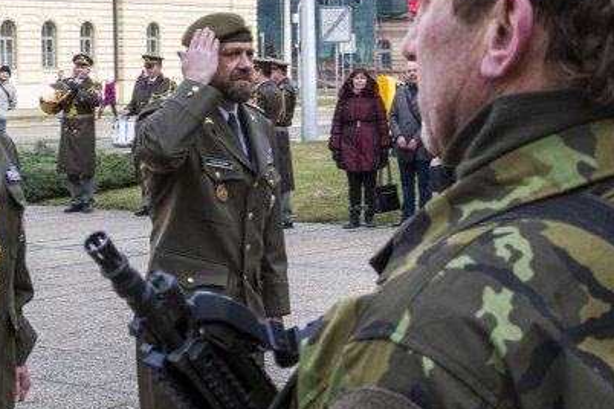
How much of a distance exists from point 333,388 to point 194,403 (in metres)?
0.30

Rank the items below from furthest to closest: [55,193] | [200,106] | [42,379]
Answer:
[55,193] → [42,379] → [200,106]

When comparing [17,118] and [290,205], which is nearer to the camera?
[290,205]

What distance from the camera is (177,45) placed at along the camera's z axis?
6065 cm

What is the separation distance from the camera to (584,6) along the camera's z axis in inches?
59.2

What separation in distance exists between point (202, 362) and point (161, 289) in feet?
0.33

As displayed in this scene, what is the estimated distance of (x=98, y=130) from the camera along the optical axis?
40.3 metres

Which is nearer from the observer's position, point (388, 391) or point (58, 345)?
point (388, 391)

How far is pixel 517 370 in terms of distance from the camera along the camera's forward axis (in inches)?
52.5

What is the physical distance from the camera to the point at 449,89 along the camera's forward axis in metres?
1.59

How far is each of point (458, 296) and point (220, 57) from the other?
13.4 ft

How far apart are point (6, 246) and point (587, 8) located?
3031 mm

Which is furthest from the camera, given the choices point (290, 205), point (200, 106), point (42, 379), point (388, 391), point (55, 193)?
point (55, 193)

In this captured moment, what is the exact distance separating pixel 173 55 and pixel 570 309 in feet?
197

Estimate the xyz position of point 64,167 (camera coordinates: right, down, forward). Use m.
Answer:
(-3.13, -0.48, 17.30)

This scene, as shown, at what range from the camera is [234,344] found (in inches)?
65.4

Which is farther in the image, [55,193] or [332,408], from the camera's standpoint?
[55,193]

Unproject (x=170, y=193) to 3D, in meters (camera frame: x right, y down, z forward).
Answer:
(-0.52, -0.04, 5.10)

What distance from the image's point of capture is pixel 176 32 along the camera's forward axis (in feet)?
201

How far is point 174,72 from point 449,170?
59035 mm

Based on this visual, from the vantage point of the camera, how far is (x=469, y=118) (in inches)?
62.2

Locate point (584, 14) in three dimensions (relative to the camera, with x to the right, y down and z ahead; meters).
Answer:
(0.31, -0.21, 1.50)

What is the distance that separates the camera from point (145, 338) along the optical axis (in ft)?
5.40
